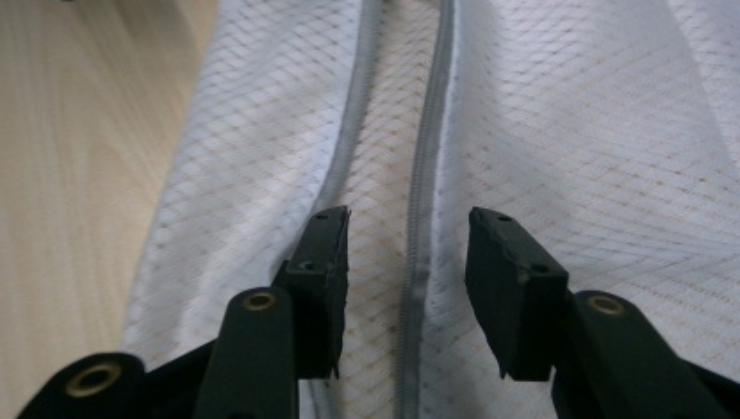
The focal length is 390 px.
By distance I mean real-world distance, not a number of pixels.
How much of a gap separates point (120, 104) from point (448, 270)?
143mm

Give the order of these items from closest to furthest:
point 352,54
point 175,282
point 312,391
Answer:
point 312,391 → point 175,282 → point 352,54

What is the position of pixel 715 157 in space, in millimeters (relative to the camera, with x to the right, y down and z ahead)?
(119, -18, 132)

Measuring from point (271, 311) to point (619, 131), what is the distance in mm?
136

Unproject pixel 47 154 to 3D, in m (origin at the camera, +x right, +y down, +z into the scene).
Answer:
(-0.123, -0.021, 0.147)

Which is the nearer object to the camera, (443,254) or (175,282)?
(443,254)

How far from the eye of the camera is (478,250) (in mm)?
88

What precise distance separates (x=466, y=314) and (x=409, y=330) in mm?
22

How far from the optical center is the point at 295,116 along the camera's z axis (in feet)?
0.468

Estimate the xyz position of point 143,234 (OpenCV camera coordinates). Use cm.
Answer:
(-7.8, 0.9, 13.3)

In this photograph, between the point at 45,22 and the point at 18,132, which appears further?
the point at 45,22

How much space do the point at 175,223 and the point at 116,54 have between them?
0.089 meters

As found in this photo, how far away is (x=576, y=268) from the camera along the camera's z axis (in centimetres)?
10.4

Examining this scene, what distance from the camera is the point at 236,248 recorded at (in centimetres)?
12.3

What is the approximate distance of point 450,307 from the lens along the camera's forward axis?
4.00 inches

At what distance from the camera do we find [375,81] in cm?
15.1

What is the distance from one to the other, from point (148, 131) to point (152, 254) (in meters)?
0.051

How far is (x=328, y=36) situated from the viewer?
0.154 m

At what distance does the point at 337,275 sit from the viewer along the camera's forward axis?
0.079 meters

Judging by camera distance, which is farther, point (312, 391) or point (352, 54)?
point (352, 54)

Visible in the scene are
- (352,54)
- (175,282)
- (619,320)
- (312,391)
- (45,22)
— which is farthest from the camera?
(45,22)

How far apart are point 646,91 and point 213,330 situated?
0.166 meters

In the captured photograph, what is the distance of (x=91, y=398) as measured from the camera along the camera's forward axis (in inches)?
1.96
